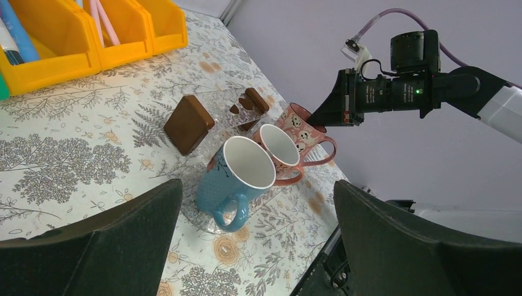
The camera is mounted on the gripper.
<question>How much jaw opening does the blue mug near (231, 188) require? (in meters) Leave out the unit.</question>
<answer>0.072</answer>
<question>How big is the blue mug near (231, 188) along its longest side? (in meters) Leave out the unit.</question>
<answer>0.114</answer>
<question>hey which is further back, the yellow bin near (56, 27) or the pink-lined mug near (307, 135)</question>
<answer>pink-lined mug</answer>
<question>Who's closer to the camera, the orange mug near (273, 139) or the blue mug near (231, 188)?</question>
<answer>blue mug</answer>
